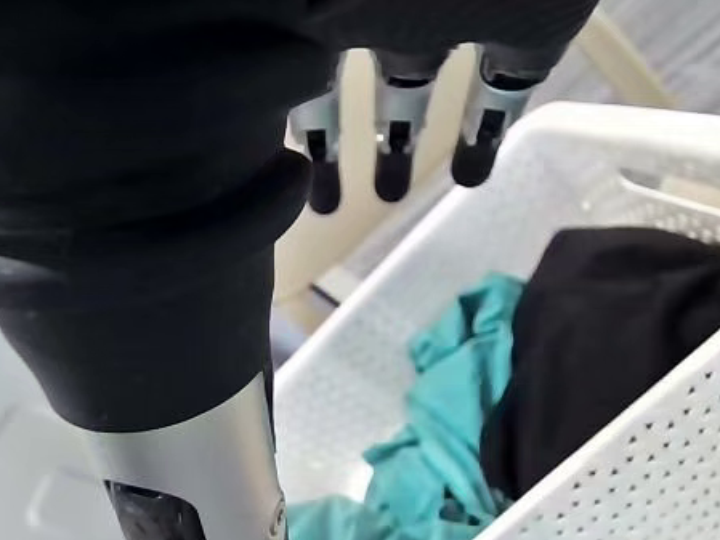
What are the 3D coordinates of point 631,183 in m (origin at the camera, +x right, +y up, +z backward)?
(0.168, 0.054, -0.295)

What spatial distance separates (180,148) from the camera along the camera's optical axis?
4.9cm

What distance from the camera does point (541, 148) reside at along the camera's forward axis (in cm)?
34.5

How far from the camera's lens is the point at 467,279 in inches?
15.77

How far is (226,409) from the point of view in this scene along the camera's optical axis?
0.226ft

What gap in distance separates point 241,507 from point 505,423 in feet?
0.845

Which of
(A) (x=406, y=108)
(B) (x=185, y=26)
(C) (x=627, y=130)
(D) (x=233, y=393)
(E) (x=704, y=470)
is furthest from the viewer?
(C) (x=627, y=130)

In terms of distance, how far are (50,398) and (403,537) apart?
317 millimetres

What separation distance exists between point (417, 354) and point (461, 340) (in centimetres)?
4.2

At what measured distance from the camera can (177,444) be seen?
67mm

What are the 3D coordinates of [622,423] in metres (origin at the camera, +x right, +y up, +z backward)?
(0.095, -0.056, -0.173)

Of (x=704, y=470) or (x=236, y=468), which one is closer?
(x=236, y=468)

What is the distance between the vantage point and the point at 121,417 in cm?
6.3

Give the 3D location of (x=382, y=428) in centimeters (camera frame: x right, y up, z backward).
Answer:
(2.0, -14.2, -43.4)

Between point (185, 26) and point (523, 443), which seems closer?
point (185, 26)

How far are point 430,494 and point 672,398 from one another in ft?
0.707

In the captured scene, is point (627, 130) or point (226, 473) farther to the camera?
point (627, 130)

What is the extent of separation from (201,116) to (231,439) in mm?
46

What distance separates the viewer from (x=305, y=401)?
427mm

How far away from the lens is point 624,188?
302 mm

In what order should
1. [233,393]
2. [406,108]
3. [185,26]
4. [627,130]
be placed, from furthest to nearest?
[627,130] → [406,108] → [233,393] → [185,26]

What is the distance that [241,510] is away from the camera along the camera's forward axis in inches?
3.02

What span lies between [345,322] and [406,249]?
81 millimetres
